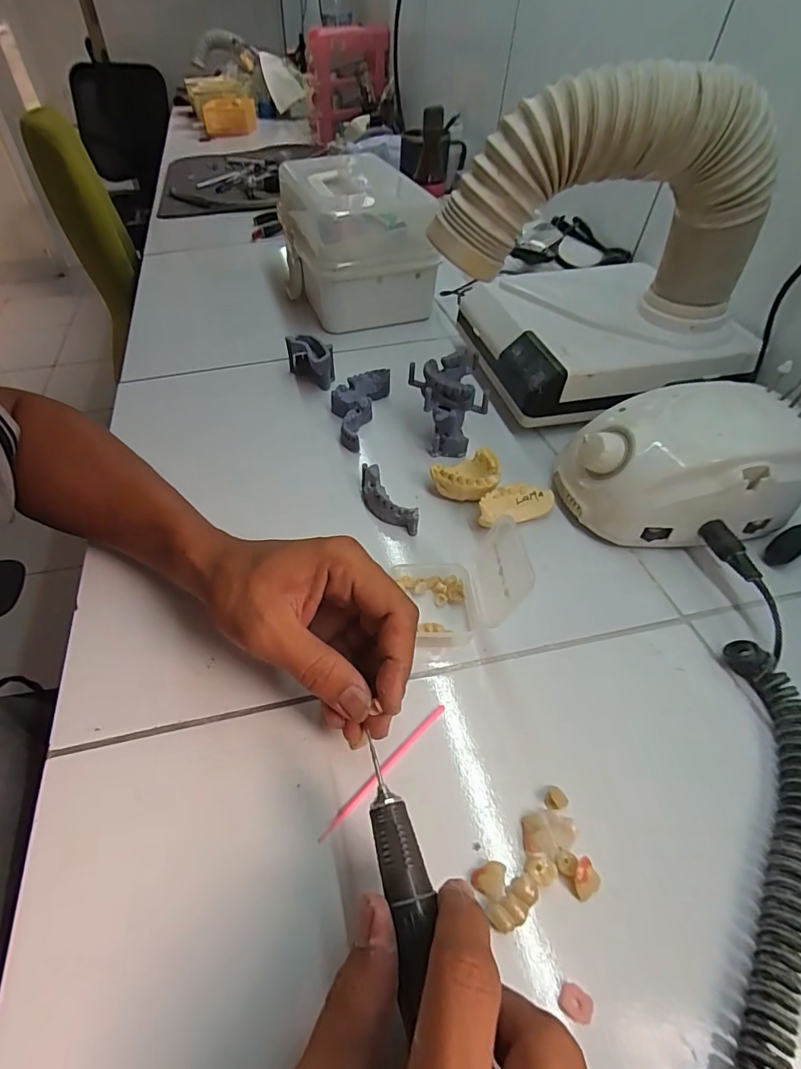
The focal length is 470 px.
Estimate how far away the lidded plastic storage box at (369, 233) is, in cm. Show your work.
Edge pixels: (359, 154), (359, 331)
Actual size ≈ 23.3 cm
Apparent size = 331 − 154 = 177 px
Depth = focal length × actual size / apparent size = 470 × 23.3 / 177 = 61.9 cm
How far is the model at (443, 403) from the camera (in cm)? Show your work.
Edge pixels: (431, 358), (463, 457)
Actual size ≈ 9.5 cm
Apparent size = √((463 − 431)² + (457 − 358)²) = 104 px
Depth = focal length × actual size / apparent size = 470 × 9.5 / 104 = 42.9 cm
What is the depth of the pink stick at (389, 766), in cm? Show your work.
Edge pixels: (444, 706), (318, 841)
Actual size ≈ 10.1 cm
Apparent size = √((444 − 318)² + (841 − 706)²) = 185 px
Depth = focal length × actual size / apparent size = 470 × 10.1 / 185 = 25.7 cm
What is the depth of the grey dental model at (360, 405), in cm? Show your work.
Edge pixels: (388, 368), (346, 449)
Actual size ≈ 9.1 cm
Apparent size = √((388 − 346)² + (449 − 368)²) = 91 px
Depth = focal length × actual size / apparent size = 470 × 9.1 / 91 = 47.0 cm
